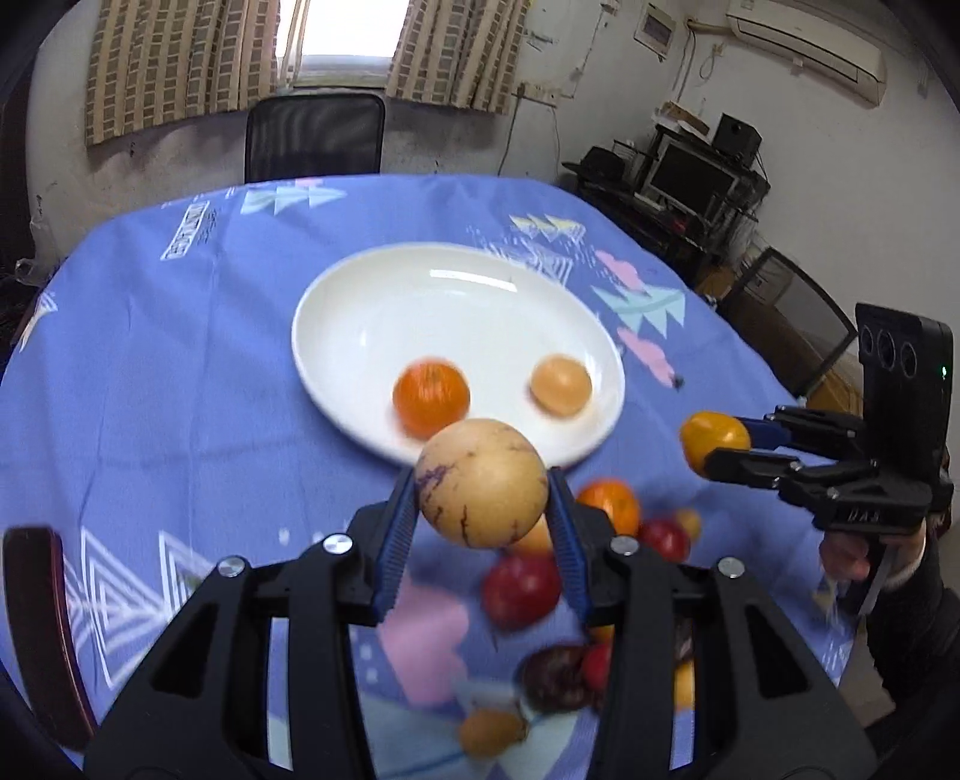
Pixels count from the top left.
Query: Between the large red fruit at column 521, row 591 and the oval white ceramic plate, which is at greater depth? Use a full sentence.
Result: Of the large red fruit at column 521, row 591 and the oval white ceramic plate, the one with the larger depth is the oval white ceramic plate.
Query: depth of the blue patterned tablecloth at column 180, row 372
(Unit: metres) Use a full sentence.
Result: The blue patterned tablecloth lies at roughly 0.208 m from the camera.
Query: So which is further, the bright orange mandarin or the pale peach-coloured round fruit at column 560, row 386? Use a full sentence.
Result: Looking at the bright orange mandarin and the pale peach-coloured round fruit at column 560, row 386, the one further back is the pale peach-coloured round fruit.
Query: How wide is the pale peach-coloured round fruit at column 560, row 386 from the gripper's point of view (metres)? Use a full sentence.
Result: Width-wise, the pale peach-coloured round fruit at column 560, row 386 comes in at 0.047 m.
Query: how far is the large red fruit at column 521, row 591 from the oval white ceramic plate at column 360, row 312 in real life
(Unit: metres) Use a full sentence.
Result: The actual distance between the oval white ceramic plate and the large red fruit at column 521, row 591 is close to 0.239 m.
